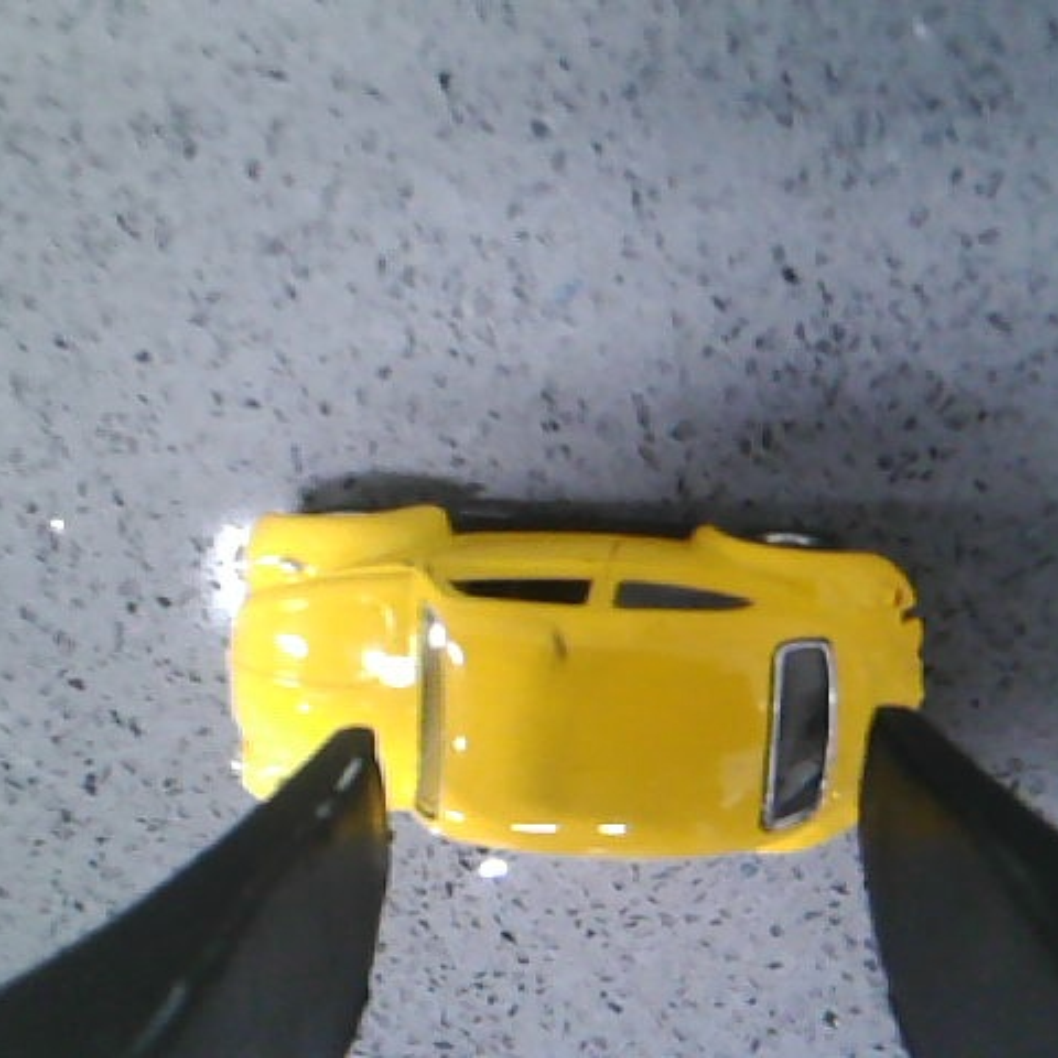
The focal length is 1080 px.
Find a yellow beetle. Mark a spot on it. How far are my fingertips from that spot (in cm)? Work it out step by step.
Where the fingertips would meet: pixel (639, 798), depth ≈ 11.7 cm
Yellow beetle: pixel (569, 693), depth ≈ 13.9 cm
Forward = object depth - fingertip depth = 13.9 - 11.7 = 2.2 cm
Right of the fingertips ≈ -0.9 cm
Down from the fingertips ≈ -0.8 cm
Total distance = sqrt(forward^2 + right^2 + down^2) = sqrt(2.2^2 + (-0.9)^2 + (-0.8)^2) = 2.5 cm
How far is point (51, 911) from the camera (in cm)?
18.8
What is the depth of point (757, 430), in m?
0.166
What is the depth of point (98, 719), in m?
0.182
